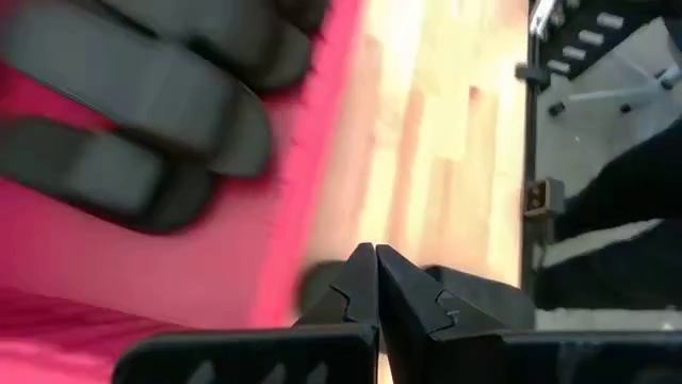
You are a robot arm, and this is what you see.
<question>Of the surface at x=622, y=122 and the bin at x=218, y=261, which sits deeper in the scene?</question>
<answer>the surface at x=622, y=122</answer>
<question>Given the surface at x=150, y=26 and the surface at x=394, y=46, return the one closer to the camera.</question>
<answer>the surface at x=150, y=26</answer>
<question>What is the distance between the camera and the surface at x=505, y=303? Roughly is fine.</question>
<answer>41 cm</answer>
